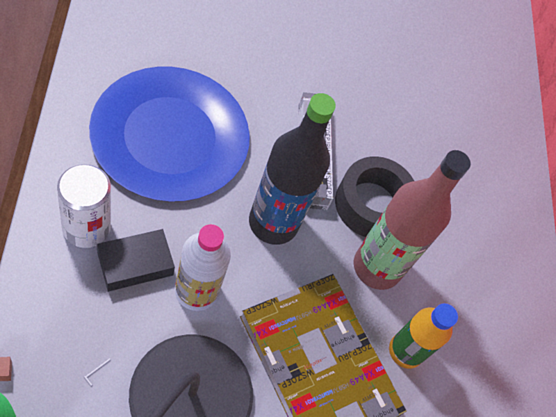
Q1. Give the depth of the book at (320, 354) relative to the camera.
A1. From the look of it, the book at (320, 354) is 103.5 cm from the camera.

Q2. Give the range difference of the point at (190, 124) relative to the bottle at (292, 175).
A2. How much farther the point at (190, 124) is than the bottle at (292, 175) from the camera: 23.0 cm.

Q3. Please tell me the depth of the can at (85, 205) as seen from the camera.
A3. From the lens, the can at (85, 205) is about 96.3 cm away.

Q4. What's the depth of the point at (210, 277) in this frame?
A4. In this image, the depth of the point at (210, 277) is roughly 95.5 cm.

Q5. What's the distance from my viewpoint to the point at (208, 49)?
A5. The camera is separated from the point at (208, 49) by 126.5 cm.

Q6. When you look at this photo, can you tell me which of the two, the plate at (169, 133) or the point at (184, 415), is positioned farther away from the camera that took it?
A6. Of the two, the plate at (169, 133) and the point at (184, 415), the farther is the plate at (169, 133).

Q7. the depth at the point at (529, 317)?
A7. The point at (529, 317) is at a depth of 114.9 cm.

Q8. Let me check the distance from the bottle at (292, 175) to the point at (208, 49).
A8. Between the bottle at (292, 175) and the point at (208, 49), the distance is 39.9 cm.

